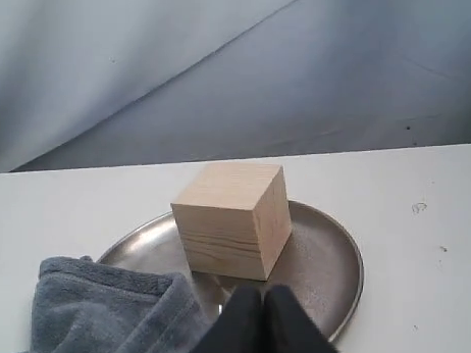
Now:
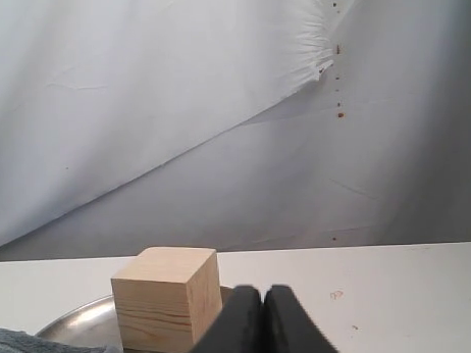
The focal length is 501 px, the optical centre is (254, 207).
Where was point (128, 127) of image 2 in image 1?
[175, 10]
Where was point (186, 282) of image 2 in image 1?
[252, 209]
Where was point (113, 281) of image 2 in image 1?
[174, 206]
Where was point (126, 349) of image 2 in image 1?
[195, 272]
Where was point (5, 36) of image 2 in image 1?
out of view
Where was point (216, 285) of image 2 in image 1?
[284, 204]
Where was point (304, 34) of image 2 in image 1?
out of view
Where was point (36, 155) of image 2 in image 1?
[80, 48]
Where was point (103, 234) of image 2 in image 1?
[159, 130]
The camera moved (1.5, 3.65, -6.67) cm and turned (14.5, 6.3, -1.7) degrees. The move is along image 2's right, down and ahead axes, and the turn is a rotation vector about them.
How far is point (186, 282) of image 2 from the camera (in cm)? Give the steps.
Same point in image 1: (252, 209)
Lens distortion: small
Corrected for the turn = (252, 209) rotated by (-14.5, -6.3, 1.7) degrees = (193, 338)
Disparity in y = 338 - 282 = 56 px
Pixels from centre = 338 - 207 = 131 px
Depth = (focal length * move down - pixels from centre * move ahead) / disparity = (501 * 3.65 - 131 * (-6.67)) / 56 = (1828.65 - (-873.77)) / 56 = 2702.42 / 56 = 48.3 cm
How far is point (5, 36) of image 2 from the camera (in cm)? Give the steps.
Same point in image 1: out of view, so can't triangulate
Depth by eye ≈ 86.4 cm
